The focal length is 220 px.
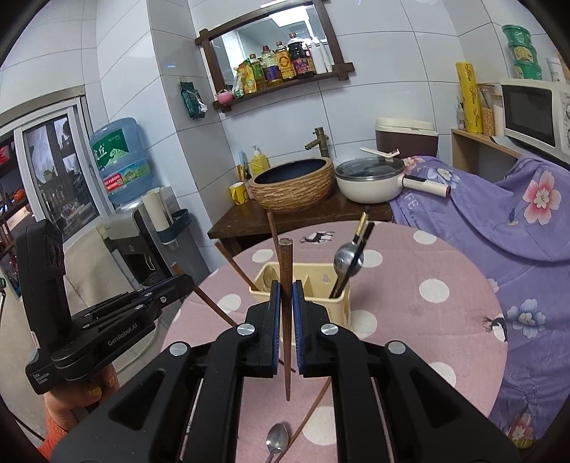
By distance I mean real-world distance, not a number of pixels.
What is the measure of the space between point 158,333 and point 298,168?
4.140ft

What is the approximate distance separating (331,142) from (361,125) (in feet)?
0.607

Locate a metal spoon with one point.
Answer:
(277, 440)

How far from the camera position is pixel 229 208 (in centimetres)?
117.6

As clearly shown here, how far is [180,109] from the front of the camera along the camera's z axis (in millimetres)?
821

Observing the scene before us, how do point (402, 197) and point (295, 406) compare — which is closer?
point (295, 406)

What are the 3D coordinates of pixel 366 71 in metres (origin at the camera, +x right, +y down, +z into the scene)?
(0.409, -0.791, 0.832)

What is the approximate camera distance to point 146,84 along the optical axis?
2.303ft

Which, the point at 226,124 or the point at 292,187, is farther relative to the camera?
the point at 226,124

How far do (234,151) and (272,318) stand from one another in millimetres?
1284

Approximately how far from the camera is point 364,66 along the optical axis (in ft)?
2.679

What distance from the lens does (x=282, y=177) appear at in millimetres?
1097

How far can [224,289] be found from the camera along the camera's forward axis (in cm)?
58.0

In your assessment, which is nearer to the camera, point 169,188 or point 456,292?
point 456,292

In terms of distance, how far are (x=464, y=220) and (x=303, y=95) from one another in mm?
937

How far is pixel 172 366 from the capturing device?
54 mm

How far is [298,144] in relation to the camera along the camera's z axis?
1127 millimetres

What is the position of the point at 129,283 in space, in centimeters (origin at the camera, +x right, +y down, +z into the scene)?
(-86.2, 30.1, 97.1)
